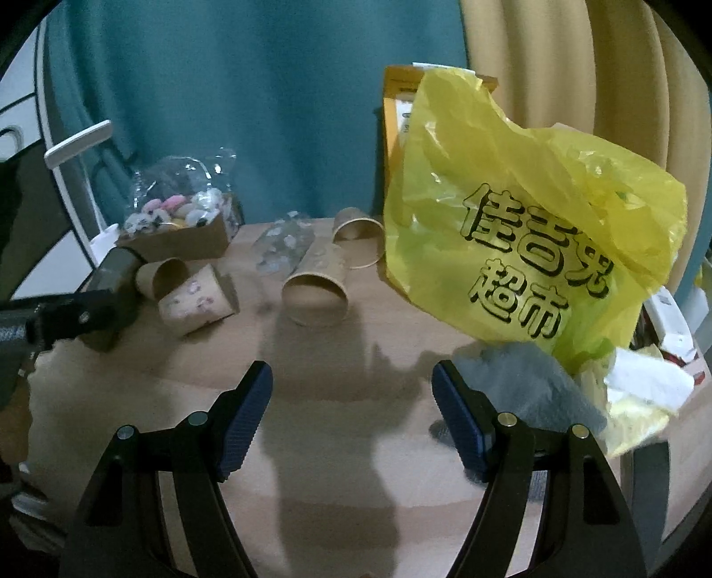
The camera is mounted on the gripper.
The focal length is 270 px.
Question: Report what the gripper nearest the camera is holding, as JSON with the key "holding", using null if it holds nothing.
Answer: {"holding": null}

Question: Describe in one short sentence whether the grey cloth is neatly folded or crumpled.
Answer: The grey cloth is crumpled in a loose heap.

Question: Who is nearer to the camera, the grey cloth at <525, 386> or the yellow plastic bag at <525, 249>? Tell me briefly.
Answer: The grey cloth, it seems.

Question: From the camera, how far is the patterned cup at <196, 304>? Tell me briefly.
Answer: The patterned cup at <196, 304> sits about 27 centimeters away.

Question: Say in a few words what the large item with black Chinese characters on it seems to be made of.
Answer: Thin plastic

